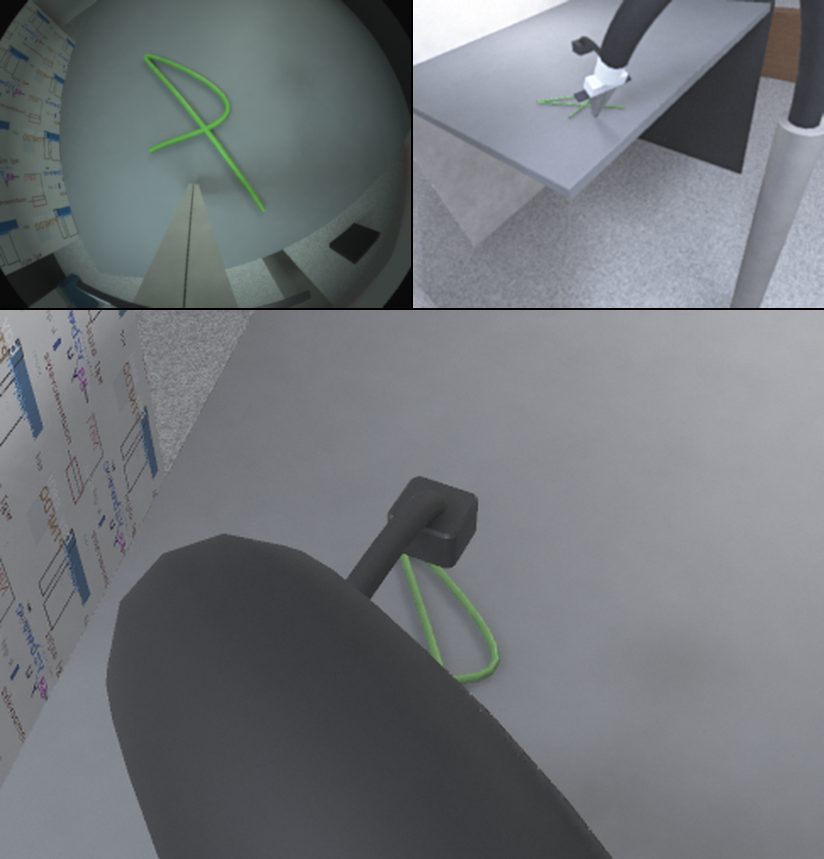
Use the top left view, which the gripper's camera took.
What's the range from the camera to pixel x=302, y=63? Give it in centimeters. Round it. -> I'd say 15cm.
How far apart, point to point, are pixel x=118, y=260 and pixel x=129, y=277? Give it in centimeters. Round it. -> About 160cm apart.
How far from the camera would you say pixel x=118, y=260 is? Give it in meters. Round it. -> Roughly 0.14m from the viewpoint.
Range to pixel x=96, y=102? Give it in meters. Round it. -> 0.15m, roughly.
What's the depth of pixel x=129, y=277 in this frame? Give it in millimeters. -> 992mm, roughly.
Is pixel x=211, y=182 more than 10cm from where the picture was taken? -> Yes
